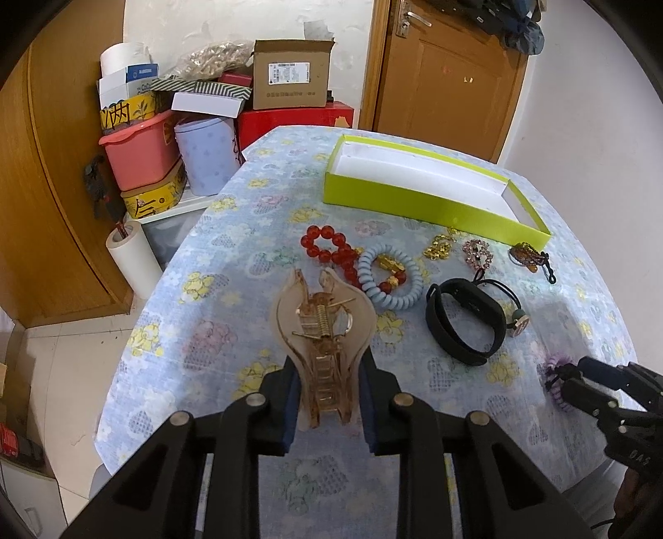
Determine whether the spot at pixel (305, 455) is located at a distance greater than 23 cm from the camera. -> No.
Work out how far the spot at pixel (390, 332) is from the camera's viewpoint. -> 0.158 m.
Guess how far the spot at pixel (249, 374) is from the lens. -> 0.132 m.
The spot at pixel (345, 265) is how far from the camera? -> 0.185 m.
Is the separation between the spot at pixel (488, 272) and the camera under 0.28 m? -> Yes.
